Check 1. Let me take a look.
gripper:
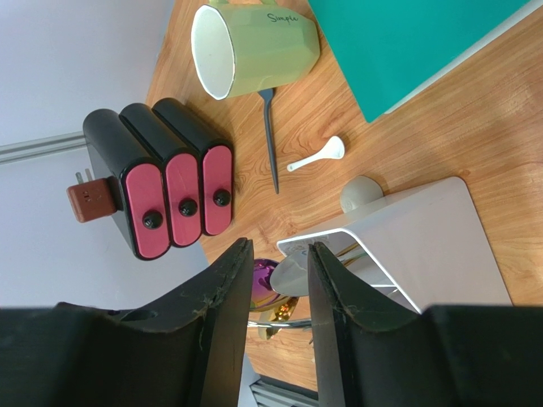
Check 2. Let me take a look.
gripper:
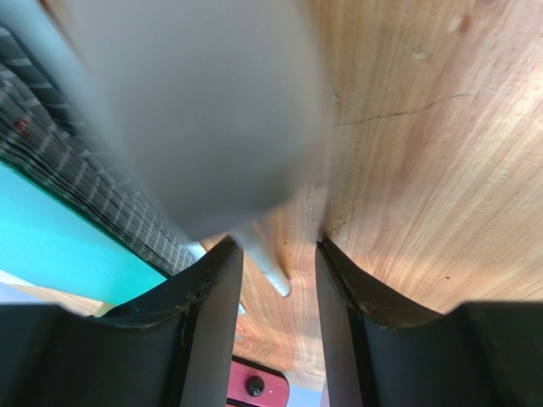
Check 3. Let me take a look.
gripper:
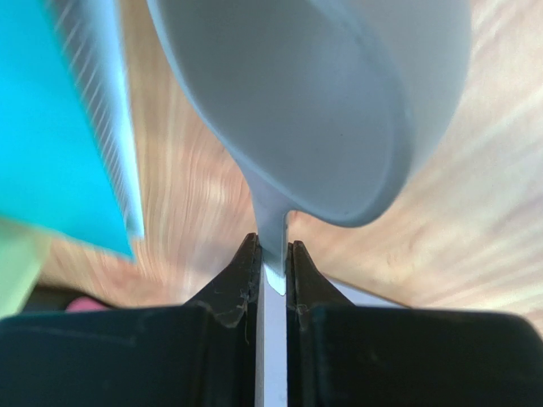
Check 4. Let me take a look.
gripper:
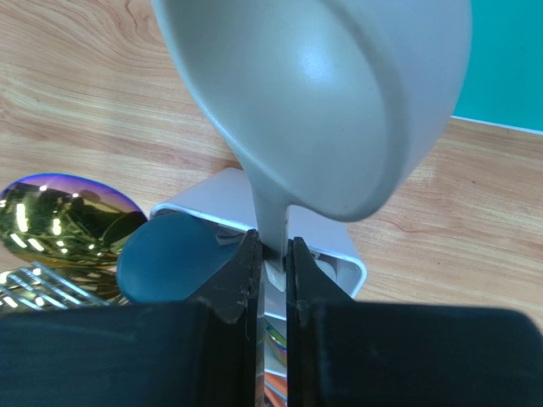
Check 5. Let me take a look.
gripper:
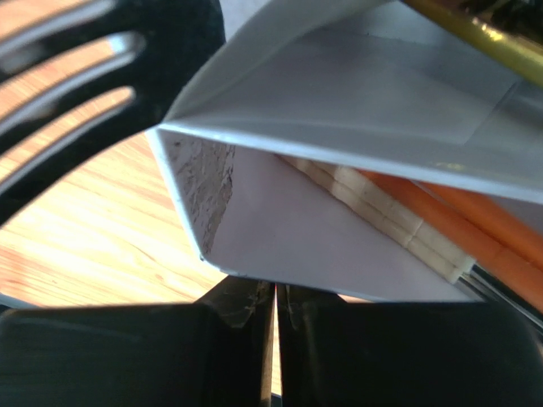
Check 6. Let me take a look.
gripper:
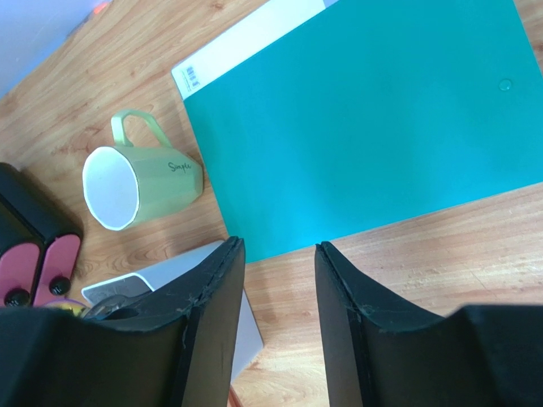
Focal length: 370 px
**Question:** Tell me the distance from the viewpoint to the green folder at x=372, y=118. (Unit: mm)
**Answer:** Looks like 314 mm.

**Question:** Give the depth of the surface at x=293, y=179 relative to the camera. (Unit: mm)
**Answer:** Depth: 363 mm.

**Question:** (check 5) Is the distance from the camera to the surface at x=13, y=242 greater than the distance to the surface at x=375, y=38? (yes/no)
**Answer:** yes

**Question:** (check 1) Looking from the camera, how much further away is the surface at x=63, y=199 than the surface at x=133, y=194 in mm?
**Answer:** Roughly 328 mm.

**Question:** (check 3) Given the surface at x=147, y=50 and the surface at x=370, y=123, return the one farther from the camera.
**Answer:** The surface at x=147, y=50, I'd say.

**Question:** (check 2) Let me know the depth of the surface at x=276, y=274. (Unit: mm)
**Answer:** That's 183 mm.

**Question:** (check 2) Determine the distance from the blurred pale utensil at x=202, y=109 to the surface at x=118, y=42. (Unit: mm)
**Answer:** About 23 mm.

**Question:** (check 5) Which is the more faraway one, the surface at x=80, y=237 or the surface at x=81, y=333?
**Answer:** The surface at x=80, y=237 is more distant.

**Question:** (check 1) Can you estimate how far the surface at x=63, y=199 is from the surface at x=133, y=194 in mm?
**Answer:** Close to 437 mm.

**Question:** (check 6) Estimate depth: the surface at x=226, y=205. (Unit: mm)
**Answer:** Around 412 mm.

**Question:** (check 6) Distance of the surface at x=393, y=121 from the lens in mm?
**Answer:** Roughly 305 mm.

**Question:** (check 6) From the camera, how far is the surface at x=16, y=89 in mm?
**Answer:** About 602 mm from the camera.

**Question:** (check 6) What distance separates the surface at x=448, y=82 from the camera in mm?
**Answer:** I'd estimate 278 mm.

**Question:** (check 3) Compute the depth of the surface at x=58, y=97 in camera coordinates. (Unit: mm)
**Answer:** 121 mm from the camera.

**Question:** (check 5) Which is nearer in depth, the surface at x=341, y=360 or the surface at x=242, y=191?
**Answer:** It's the surface at x=341, y=360.

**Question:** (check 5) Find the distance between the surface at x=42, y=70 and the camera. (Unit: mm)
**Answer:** I'd estimate 148 mm.

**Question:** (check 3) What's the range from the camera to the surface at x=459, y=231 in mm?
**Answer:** 181 mm from the camera.

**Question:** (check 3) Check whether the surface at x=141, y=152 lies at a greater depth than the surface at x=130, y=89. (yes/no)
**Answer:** yes

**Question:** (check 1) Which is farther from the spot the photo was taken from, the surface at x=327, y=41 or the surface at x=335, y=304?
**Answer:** Farther: the surface at x=327, y=41

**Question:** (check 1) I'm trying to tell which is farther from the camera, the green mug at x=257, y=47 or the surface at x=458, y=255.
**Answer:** The farther one is the green mug at x=257, y=47.

